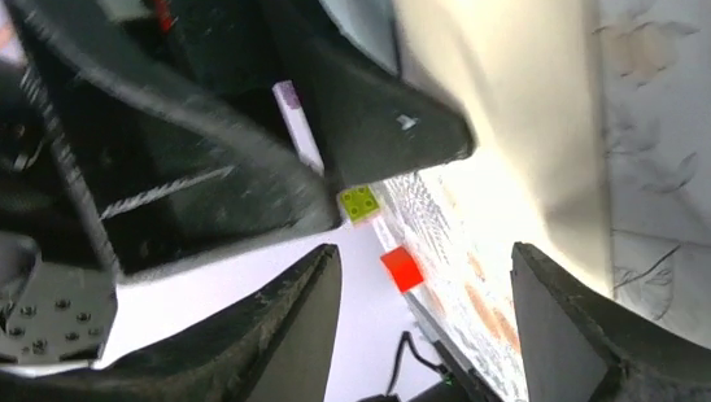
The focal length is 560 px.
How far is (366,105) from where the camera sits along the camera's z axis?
0.20 meters

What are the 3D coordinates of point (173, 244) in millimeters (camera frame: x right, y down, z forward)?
(-55, 13, 181)

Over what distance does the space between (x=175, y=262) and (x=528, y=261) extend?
4.09 inches

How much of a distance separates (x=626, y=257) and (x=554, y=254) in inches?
1.64

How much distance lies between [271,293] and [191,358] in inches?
1.27

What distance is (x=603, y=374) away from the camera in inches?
2.68

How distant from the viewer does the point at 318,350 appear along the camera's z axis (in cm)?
12.4

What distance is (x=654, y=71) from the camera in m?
0.08

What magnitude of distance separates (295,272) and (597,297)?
6.0 centimetres

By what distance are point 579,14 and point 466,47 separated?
0.06 m

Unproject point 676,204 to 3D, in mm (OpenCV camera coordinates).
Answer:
(59, 1, 96)

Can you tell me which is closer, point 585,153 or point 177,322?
point 585,153

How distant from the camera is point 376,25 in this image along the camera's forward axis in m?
0.23

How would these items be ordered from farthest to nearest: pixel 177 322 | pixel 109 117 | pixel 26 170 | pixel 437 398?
pixel 177 322
pixel 437 398
pixel 26 170
pixel 109 117

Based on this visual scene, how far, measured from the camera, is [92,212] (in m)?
0.18

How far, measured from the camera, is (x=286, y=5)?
0.22 metres

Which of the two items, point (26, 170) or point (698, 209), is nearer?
point (698, 209)

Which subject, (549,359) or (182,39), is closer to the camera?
(549,359)

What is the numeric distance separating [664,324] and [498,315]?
0.17 meters

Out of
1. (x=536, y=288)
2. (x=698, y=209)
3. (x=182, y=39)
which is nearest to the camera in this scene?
(x=698, y=209)

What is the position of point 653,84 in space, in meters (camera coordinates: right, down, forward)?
(0.049, -0.019, 0.087)

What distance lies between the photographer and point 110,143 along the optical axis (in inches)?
7.06

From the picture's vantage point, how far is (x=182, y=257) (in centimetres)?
17.4
